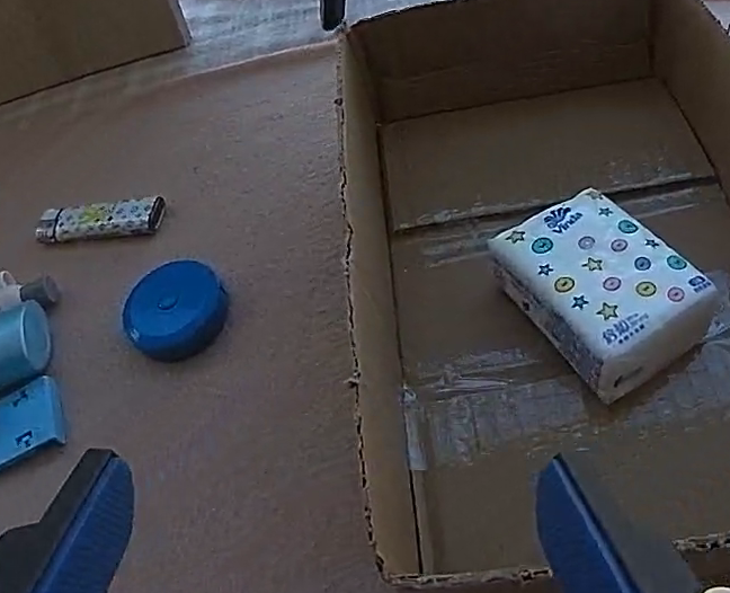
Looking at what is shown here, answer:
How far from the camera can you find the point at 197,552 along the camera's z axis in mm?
245

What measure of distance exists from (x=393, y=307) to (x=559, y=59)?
15.9 cm

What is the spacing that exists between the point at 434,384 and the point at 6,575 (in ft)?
0.648

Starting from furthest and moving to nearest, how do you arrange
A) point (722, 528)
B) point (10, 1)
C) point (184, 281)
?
point (10, 1)
point (184, 281)
point (722, 528)

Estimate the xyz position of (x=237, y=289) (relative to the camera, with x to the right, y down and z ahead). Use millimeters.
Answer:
(-59, -3, 319)

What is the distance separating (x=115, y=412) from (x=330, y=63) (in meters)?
0.247

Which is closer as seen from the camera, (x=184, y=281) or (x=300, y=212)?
(x=184, y=281)

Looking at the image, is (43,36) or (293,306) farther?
(43,36)

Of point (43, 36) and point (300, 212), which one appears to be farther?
point (43, 36)

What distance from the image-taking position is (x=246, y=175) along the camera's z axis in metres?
0.366

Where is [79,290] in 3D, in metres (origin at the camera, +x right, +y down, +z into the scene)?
(-0.150, -0.003, 0.345)

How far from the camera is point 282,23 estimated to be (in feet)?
1.520

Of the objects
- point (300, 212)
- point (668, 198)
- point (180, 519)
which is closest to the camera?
point (180, 519)

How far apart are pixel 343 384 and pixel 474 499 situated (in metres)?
0.074

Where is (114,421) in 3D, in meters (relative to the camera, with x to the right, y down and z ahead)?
(-0.110, 0.055, 0.289)

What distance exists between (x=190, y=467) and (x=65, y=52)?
0.367 meters

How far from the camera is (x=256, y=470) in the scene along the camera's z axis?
0.261m

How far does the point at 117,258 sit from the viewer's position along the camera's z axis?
0.352m

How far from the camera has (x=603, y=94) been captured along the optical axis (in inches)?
13.11

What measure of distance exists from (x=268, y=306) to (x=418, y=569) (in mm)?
140

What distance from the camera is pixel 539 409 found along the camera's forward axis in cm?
24.4

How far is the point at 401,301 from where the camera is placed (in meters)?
0.287

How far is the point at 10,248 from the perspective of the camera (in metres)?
0.383
